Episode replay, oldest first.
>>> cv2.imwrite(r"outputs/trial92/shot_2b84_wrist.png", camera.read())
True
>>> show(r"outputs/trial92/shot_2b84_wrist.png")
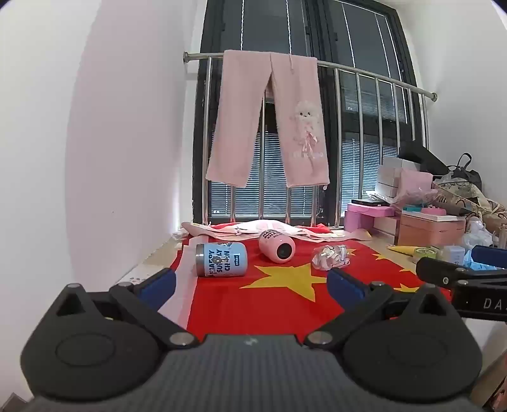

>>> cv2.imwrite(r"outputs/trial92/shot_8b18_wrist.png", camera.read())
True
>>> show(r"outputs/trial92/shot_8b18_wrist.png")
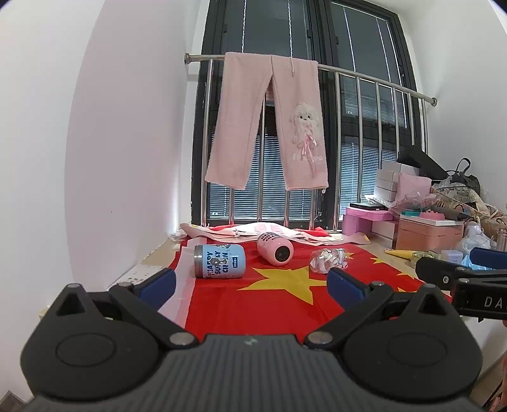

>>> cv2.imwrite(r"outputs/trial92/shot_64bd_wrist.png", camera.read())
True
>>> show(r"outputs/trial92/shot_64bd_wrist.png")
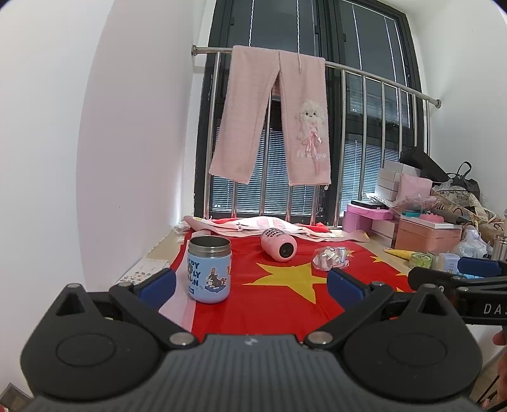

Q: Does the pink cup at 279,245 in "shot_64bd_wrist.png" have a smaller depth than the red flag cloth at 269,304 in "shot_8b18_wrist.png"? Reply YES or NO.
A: NO
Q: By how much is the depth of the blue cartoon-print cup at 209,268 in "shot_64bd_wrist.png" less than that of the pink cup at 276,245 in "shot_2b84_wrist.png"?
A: 22.7 cm
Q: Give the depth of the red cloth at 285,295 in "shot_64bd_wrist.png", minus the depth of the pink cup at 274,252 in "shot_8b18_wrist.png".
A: -15.5 cm
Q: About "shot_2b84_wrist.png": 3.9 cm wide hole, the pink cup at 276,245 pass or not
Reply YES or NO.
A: NO
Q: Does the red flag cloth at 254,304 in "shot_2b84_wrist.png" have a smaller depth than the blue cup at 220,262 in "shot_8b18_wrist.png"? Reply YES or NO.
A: YES
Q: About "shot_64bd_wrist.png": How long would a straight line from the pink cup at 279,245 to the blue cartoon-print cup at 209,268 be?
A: approx. 28.4 cm
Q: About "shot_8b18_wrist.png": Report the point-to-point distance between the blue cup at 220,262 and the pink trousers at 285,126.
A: approx. 70.9 cm
